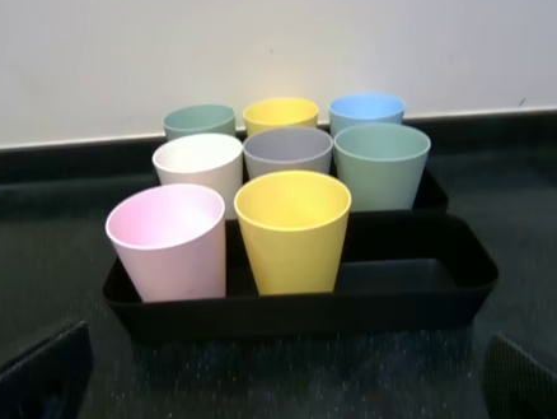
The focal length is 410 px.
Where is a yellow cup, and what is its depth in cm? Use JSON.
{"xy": [291, 203], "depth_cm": 29.8}
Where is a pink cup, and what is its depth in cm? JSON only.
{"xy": [164, 223], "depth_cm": 28.6}
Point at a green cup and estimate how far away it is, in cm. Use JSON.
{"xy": [388, 145], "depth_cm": 35.6}
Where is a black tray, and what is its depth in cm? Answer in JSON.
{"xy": [419, 273], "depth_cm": 32.3}
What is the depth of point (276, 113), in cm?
42.2
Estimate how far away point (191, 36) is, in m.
0.432
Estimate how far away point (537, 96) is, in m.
0.456
